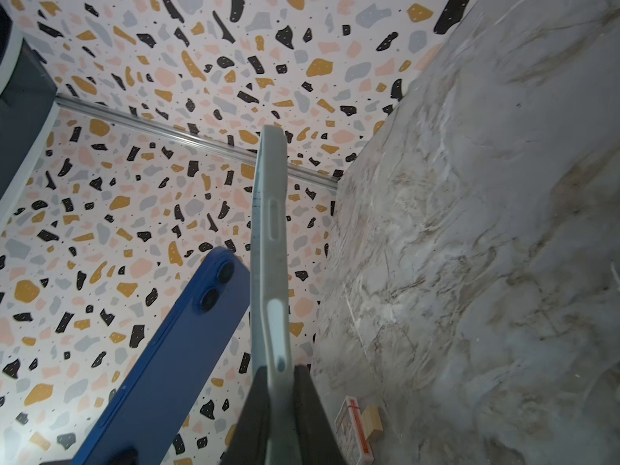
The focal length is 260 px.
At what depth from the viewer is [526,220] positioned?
0.251 metres

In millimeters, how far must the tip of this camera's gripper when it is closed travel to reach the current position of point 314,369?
641

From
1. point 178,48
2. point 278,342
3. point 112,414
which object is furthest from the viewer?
point 178,48

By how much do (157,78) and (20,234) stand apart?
22.52 inches

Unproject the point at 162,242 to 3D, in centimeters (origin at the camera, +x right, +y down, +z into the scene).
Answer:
(-45.2, 3.0, 75.2)

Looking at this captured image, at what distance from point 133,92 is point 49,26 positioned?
0.664ft

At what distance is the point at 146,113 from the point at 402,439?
3.153ft

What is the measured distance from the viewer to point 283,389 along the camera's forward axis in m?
0.076

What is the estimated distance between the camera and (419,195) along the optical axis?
0.417 metres

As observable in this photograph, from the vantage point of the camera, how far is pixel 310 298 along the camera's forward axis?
82.0 centimetres

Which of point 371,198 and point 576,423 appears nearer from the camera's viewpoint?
point 576,423

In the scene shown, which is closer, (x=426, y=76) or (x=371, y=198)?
(x=426, y=76)

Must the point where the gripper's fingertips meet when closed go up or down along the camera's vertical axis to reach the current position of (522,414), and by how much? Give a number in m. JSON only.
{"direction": "down", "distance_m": 0.078}

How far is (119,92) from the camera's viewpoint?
28.02 inches

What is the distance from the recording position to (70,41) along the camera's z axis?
584 mm

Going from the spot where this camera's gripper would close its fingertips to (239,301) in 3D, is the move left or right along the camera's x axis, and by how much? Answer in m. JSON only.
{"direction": "left", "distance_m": 0.041}

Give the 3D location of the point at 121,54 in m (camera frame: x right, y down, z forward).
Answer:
(-0.472, -0.415, 0.602)

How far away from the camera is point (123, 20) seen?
1.734 ft

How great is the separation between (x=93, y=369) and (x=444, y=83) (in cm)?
96.6

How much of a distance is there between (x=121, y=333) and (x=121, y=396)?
2.341ft

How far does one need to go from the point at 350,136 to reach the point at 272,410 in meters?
0.742

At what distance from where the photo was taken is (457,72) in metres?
0.404

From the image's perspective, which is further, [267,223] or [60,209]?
[60,209]

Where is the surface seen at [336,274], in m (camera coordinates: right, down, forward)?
(0.064, 0.101, 0.677)

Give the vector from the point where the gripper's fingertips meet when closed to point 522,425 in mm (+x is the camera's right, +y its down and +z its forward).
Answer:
(166, 85, 119)

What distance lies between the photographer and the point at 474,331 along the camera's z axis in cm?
27.0

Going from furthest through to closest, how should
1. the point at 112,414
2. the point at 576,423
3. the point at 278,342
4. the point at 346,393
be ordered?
1. the point at 346,393
2. the point at 576,423
3. the point at 112,414
4. the point at 278,342
